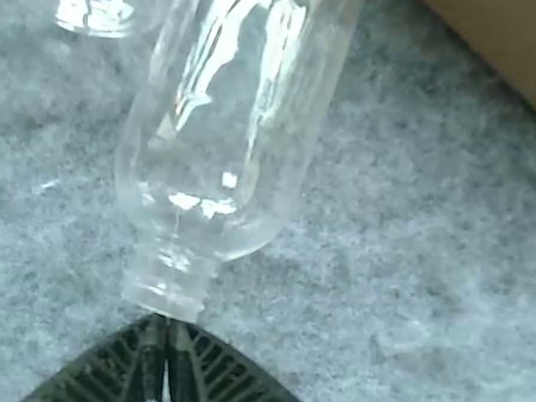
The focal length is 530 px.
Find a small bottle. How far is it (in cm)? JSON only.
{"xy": [219, 135], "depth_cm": 14.3}
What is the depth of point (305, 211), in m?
0.14
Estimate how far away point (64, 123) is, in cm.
14.6
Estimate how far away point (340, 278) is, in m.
0.14
